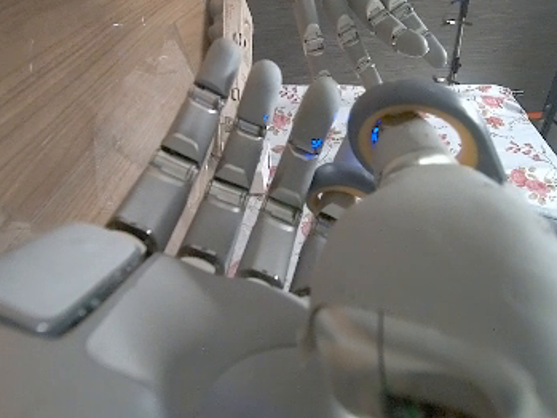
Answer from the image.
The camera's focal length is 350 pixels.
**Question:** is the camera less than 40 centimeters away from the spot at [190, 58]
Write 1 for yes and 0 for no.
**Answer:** 0

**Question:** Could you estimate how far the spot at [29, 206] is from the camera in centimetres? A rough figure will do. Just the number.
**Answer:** 28

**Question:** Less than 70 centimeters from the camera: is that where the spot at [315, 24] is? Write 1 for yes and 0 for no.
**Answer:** 1

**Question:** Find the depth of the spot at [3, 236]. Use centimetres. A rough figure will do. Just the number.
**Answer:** 26

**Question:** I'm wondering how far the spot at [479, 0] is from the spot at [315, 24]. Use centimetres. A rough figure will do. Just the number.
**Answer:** 205

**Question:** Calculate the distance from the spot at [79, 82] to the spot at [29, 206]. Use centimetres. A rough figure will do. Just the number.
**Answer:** 12

